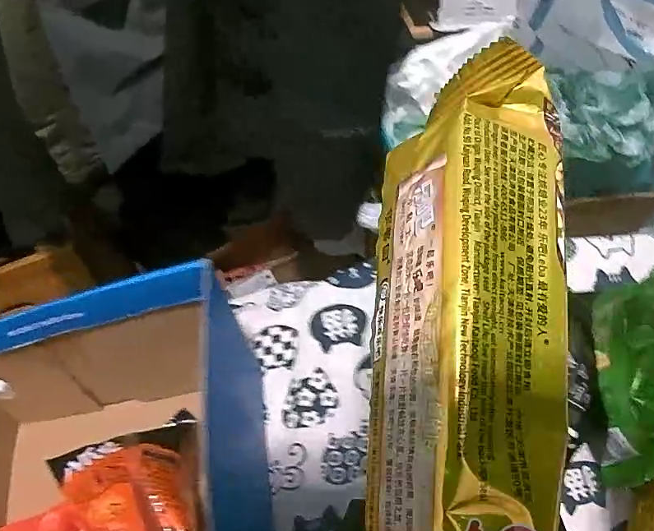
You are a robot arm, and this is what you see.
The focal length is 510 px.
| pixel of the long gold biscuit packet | x=469, y=364 |
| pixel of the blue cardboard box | x=66, y=404 |
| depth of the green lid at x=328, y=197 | Not visible. |
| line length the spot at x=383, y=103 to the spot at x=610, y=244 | 9.0in. |
